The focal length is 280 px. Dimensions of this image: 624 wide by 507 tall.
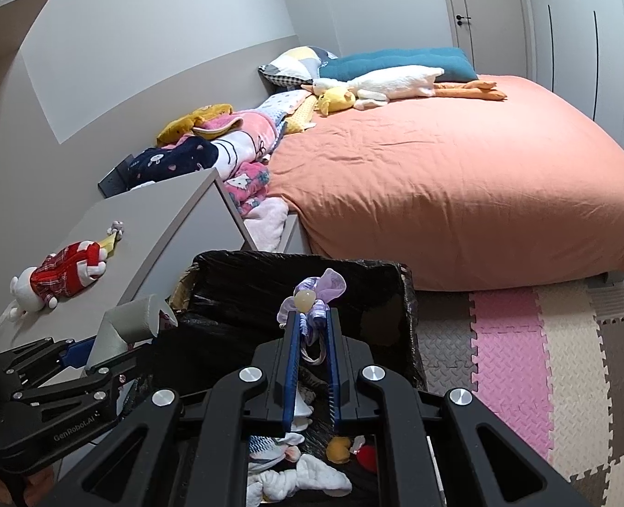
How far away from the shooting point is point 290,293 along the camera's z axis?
0.393m

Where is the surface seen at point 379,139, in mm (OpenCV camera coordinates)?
(265, -446, 1028)

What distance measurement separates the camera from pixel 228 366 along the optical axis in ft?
1.433

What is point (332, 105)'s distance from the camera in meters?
1.339

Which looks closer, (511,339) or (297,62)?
(511,339)

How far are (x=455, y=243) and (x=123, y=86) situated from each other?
1223 mm

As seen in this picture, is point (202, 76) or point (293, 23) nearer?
point (202, 76)

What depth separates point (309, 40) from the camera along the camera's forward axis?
7.417ft

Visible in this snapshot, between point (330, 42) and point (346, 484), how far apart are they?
3.106 m

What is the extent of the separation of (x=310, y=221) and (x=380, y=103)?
0.869 meters

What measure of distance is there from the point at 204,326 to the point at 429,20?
3059mm

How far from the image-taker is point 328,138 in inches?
44.78

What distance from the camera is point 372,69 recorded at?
1476 millimetres

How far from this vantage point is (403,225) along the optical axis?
2.658 ft

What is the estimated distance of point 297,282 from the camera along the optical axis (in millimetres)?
379

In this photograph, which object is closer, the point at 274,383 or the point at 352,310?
the point at 274,383

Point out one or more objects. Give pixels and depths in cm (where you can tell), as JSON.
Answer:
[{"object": "box", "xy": [243, 284], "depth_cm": 40.4}, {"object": "purple fabric flower hair tie", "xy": [313, 296]}]

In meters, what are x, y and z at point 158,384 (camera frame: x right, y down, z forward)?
(-0.210, 0.181, 0.319)
